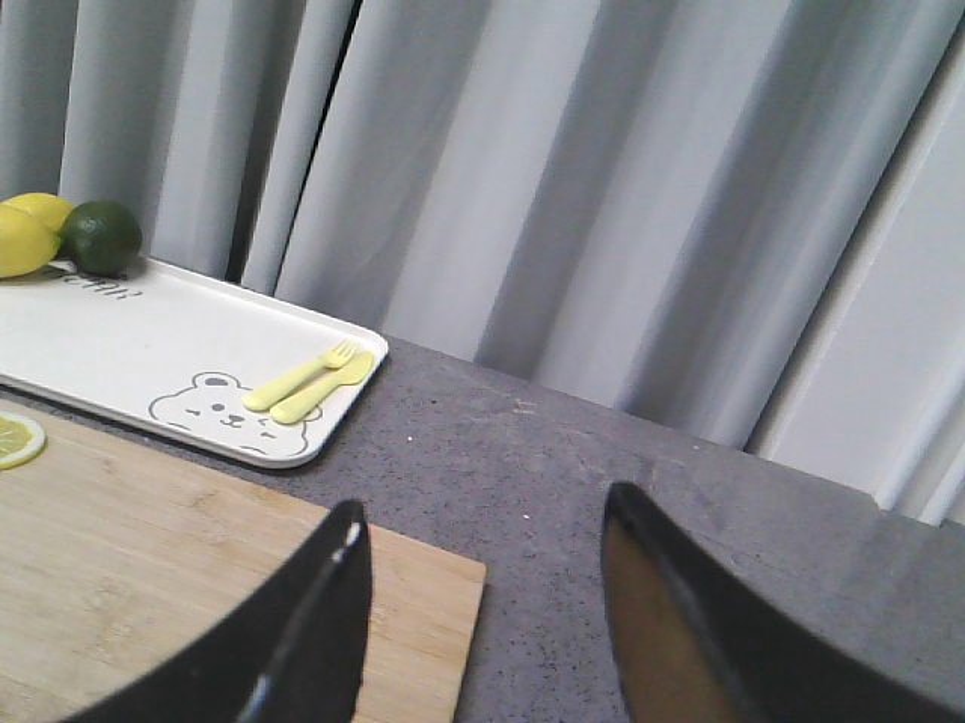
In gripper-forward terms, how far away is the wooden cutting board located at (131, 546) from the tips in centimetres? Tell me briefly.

Approx. 22.9cm.

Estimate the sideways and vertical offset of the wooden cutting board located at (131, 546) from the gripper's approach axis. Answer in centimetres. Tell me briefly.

Shift 18.5cm to the left and 16.5cm down.

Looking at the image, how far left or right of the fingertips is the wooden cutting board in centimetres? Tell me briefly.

18.5cm to the left, approximately.

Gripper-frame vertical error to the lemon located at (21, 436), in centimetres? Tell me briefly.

Shift 13.3cm down.

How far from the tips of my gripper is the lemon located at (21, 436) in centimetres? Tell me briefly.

41.9cm away.

